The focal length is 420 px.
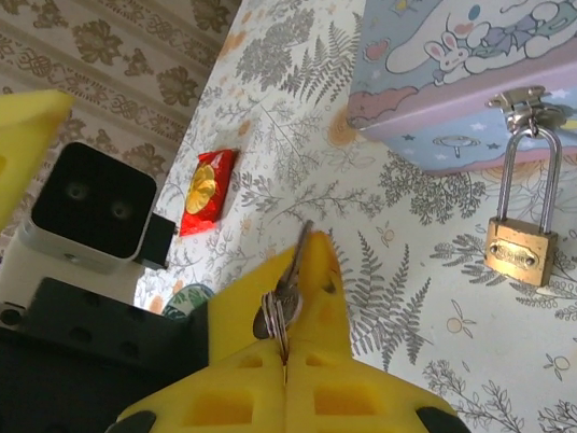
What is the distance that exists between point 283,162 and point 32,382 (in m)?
0.317

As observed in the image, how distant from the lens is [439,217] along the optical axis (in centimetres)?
25.8

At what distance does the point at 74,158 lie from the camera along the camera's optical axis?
164mm

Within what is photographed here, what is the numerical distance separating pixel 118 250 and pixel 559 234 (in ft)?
0.662

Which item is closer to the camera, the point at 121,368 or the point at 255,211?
the point at 121,368

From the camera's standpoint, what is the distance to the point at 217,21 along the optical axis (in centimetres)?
71.6

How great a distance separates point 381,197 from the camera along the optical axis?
0.981ft

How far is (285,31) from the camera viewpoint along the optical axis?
499mm

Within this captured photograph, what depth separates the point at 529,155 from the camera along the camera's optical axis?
22.0 centimetres

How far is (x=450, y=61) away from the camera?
0.193 meters

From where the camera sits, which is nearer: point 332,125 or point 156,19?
point 332,125

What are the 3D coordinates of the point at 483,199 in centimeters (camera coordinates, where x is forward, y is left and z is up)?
(24.0, -11.1, 1.0)

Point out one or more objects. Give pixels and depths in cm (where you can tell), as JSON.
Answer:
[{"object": "pale blue cartoon tin", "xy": [470, 19], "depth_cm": 19.1}, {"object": "small silvery key", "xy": [279, 312]}, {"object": "thin silvery shackle", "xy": [553, 183], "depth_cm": 18.6}, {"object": "floral tablecloth", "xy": [406, 299], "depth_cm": 25.7}]

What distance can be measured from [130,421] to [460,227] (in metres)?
0.221

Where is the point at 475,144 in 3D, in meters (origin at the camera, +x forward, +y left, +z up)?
(0.221, -0.098, 0.038)

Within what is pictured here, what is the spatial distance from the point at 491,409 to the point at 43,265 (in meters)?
0.206

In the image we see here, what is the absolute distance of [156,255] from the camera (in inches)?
6.79

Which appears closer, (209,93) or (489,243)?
(489,243)
